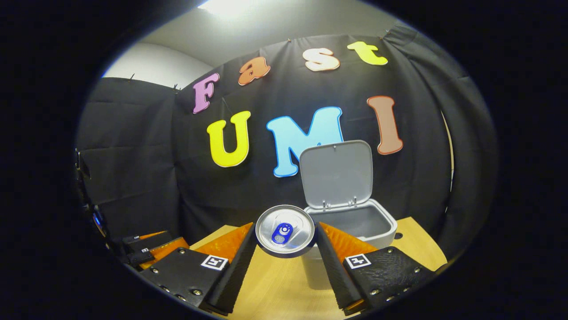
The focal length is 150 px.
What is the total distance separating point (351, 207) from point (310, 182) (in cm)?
15.0

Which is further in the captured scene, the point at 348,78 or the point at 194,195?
the point at 194,195

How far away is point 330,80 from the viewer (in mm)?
540

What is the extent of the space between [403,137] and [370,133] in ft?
0.658

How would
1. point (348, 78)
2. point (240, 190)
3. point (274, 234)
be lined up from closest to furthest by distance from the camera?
point (274, 234) < point (348, 78) < point (240, 190)

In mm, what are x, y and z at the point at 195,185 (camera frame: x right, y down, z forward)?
(-607, 162, 808)

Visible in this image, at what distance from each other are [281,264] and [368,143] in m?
0.654

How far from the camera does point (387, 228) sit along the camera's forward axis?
0.206 metres

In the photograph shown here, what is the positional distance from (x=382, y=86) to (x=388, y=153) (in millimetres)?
373

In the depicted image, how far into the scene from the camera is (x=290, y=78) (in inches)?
23.40

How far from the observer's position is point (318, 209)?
38.5cm

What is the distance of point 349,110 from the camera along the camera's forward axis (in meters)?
0.530

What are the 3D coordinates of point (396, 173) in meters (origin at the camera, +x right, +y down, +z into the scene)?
(0.536, 0.047, 0.524)

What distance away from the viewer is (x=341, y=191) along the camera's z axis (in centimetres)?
36.7

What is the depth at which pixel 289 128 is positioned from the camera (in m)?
0.610

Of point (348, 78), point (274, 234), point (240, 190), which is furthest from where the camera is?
point (240, 190)

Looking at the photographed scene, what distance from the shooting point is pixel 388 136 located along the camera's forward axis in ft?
1.654

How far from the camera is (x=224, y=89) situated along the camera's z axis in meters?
0.709

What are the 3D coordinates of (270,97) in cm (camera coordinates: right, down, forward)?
(-7.4, -38.1, 63.1)

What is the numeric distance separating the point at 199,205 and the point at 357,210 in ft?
3.108

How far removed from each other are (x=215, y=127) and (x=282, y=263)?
0.826 metres

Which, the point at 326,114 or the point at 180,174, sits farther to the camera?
the point at 180,174

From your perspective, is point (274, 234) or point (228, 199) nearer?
point (274, 234)
